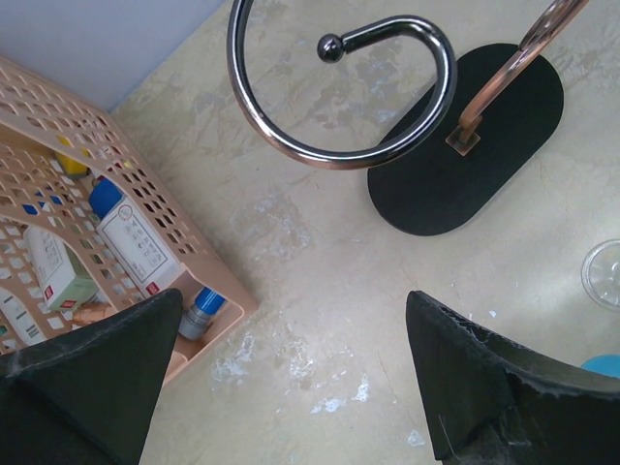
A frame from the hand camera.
Distance of the peach plastic slotted organizer at x=46, y=120 from the gripper fingertips?
A: 0.32 metres
B: 0.69 metres
A
